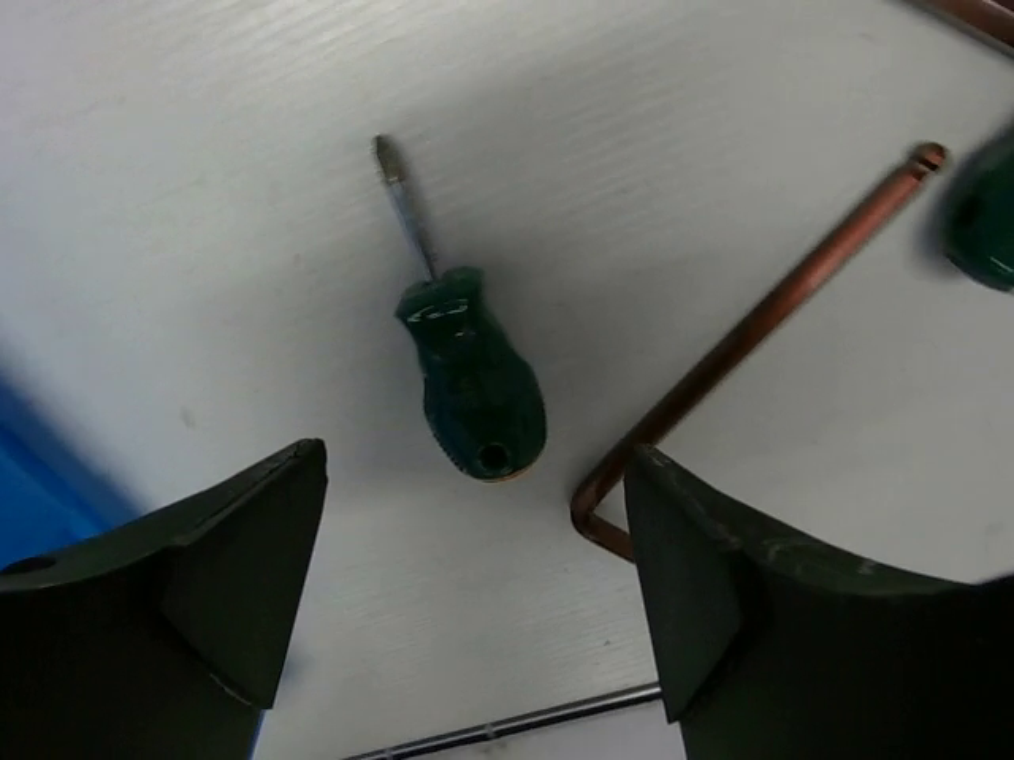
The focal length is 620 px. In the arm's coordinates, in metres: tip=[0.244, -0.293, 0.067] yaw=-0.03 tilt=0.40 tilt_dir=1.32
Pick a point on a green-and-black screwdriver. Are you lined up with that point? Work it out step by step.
Green-and-black screwdriver: pixel (484, 407)
Going straight down, the gripper lands at: (468, 409)
Gap right in the picture ≈ 0.004 m
Gap up in the picture ≈ 0.000 m
Picture right, in the arm's axes = (cos(yaw), sin(yaw)) = (cos(-0.03), sin(-0.03)) = (1.000, -0.030)
Picture up, in the arm's axes = (-sin(yaw), cos(yaw)) = (0.030, 1.000)
Move = gap right × picture right + gap up × picture up = 0.004 × (1.000, -0.030) + 0.000 × (0.030, 1.000) = (0.004, 0.000) m
Goal = tip + move = (0.244, -0.293) + (0.004, 0.000) = (0.248, -0.293) m
Distance to move = √(0.004² + 0.000²) = 0.004 m
Lined up (within 0.02 m)? 0.004 < 0.02, so yes
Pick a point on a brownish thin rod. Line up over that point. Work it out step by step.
Brownish thin rod: pixel (892, 193)
Going straight down, the gripper lands at: (468, 409)
Gap right in the picture ≈ 0.118 m
Gap up in the picture ≈ 0.052 m
Picture right, in the arm's axes = (cos(yaw), sin(yaw)) = (cos(-0.03), sin(-0.03)) = (1.000, -0.030)
Picture up, in the arm's axes = (-sin(yaw), cos(yaw)) = (0.030, 1.000)
Move = gap right × picture right + gap up × picture up = 0.118 × (1.000, -0.030) + 0.052 × (0.030, 1.000) = (0.120, 0.048) m
Goal = tip + move = (0.244, -0.293) + (0.120, 0.048) = (0.364, -0.245) m
Distance to move = √(0.120² + 0.048²) = 0.129 m
Lined up to begin with (within 0.02 m)? 0.129 ≥ 0.02, so no
